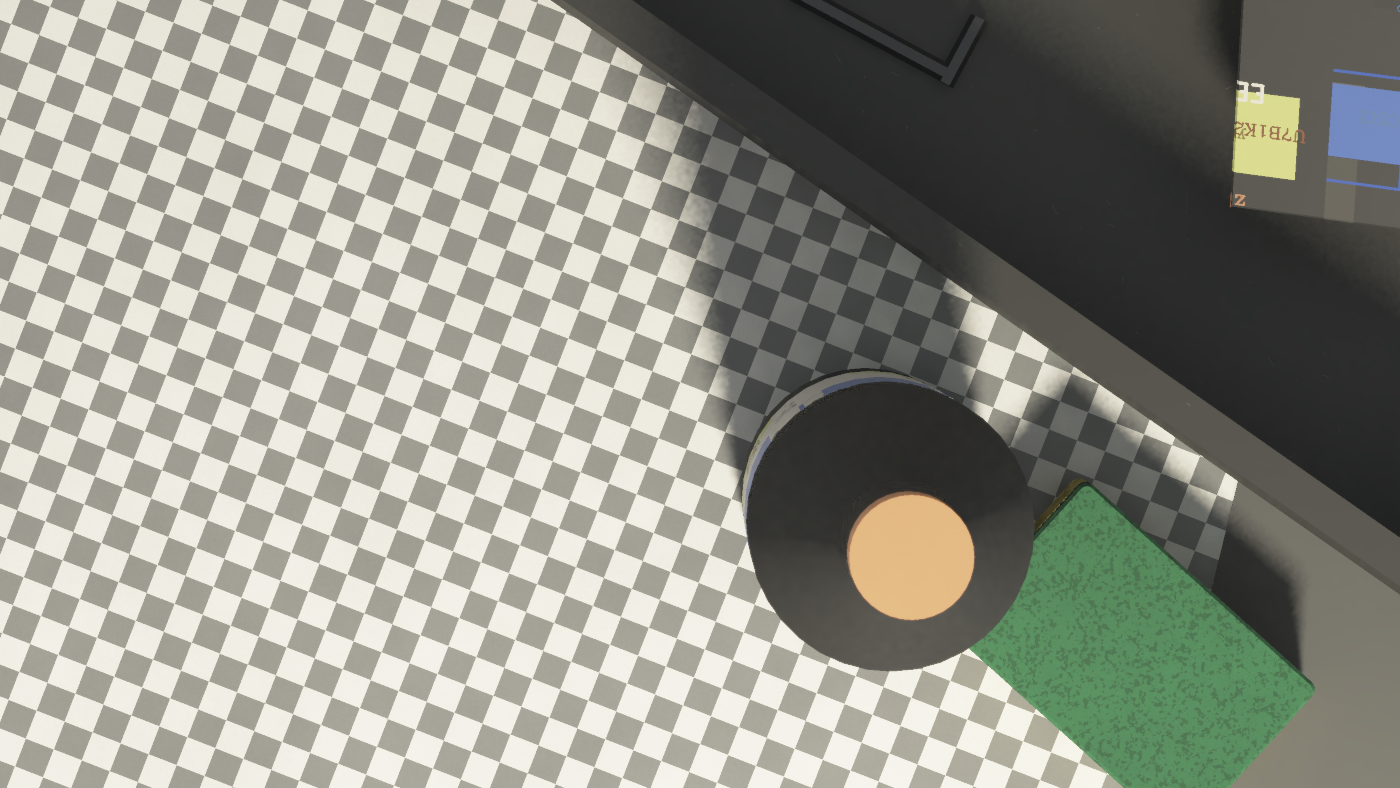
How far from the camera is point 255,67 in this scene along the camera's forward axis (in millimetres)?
1394

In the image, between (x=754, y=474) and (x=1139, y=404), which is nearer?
(x=754, y=474)

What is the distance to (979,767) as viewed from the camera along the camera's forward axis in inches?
55.15

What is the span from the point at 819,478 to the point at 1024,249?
0.759 feet

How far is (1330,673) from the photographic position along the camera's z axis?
1.40 meters

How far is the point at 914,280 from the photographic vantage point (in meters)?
1.40

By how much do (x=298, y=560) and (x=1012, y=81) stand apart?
26.2cm

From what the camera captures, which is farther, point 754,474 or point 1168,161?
point 1168,161

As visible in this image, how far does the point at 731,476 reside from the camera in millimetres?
1398

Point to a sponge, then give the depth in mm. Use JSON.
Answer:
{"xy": [1138, 654], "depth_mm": 1369}

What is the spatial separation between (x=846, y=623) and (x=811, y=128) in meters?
0.19

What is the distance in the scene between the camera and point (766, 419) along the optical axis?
1.39 metres

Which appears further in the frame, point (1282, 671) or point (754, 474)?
point (1282, 671)

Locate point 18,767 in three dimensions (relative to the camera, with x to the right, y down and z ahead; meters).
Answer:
(-0.209, 0.114, 1.401)

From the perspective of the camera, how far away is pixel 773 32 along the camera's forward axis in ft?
4.56

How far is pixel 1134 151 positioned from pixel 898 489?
0.29m

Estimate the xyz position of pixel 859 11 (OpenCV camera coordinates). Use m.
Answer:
(0.048, -0.116, 1.390)

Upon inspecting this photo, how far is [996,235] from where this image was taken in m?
1.39
